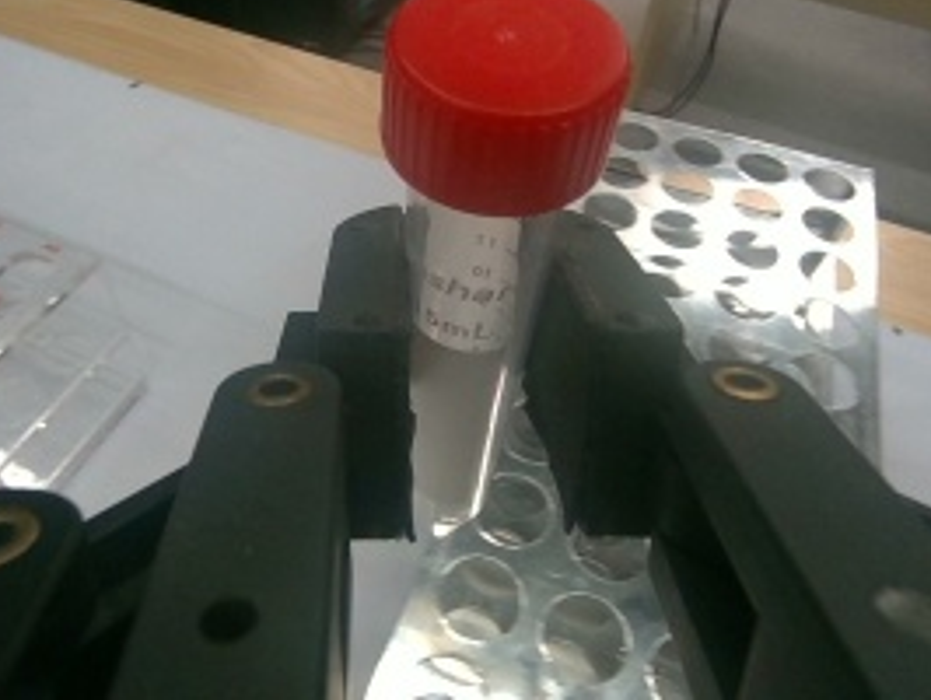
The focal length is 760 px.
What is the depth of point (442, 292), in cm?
7.4
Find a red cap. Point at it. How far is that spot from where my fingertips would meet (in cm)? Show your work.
Where the fingertips would meet: at (472, 324), depth: about 11.2 cm
Red cap: at (509, 50), depth: about 5.7 cm
Forward = object depth - fingertip depth = 5.7 - 11.2 = -5.5 cm
Right of the fingertips: about -0.2 cm
Down from the fingertips: about -2.4 cm
Distance = sqrt(forward^2 + right^2 + down^2) = sqrt((-5.5)^2 + (-0.2)^2 + (-2.4)^2) = 6.0 cm
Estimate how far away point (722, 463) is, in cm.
6.3
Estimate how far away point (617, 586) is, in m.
0.171
